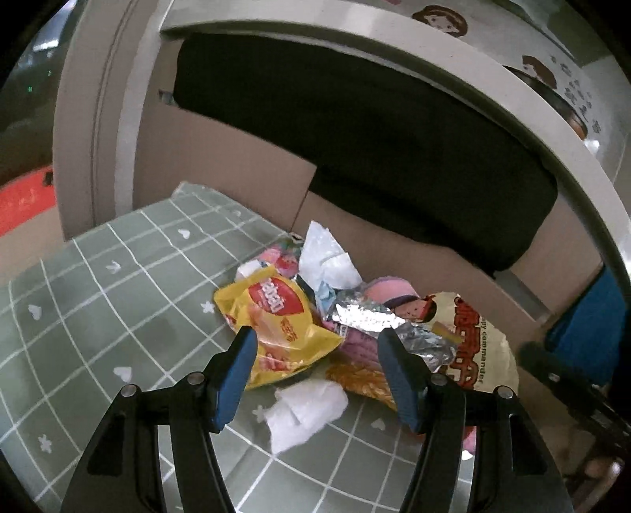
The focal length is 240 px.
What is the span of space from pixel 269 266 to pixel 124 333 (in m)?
0.15

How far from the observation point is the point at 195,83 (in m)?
0.30

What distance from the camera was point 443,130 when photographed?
0.21 meters

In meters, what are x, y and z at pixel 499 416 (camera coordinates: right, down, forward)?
(0.058, 0.048, 0.049)

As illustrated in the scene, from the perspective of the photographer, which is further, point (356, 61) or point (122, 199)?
point (122, 199)

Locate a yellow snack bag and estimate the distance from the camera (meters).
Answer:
(276, 320), 0.174 meters

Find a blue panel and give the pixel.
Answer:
[592,328]

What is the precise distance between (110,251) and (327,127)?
284 millimetres

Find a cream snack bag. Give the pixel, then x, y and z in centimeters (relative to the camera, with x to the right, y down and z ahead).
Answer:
(473, 347), at (13.1, 6.8, 16.3)

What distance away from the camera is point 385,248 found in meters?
0.31

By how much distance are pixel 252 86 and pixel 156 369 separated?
35.9 cm

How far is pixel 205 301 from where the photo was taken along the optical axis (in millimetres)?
201

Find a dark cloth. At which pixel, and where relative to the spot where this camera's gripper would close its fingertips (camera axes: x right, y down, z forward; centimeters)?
(375, 150), offset (6.9, -17.0, 12.4)

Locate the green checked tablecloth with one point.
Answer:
(99, 300)

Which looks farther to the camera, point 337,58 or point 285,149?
point 285,149

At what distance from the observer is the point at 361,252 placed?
32.8cm

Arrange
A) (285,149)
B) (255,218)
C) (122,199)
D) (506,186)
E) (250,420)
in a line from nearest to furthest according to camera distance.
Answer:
(250,420), (506,186), (285,149), (255,218), (122,199)

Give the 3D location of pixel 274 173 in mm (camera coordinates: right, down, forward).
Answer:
(-61, -136, 332)

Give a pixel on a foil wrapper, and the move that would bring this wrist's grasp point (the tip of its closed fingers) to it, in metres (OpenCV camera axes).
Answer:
(367,316), offset (0.035, 0.000, 0.032)

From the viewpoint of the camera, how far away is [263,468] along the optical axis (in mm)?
115

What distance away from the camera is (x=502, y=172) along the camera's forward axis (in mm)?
200

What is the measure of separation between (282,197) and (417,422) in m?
0.33

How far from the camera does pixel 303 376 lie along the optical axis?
185 millimetres
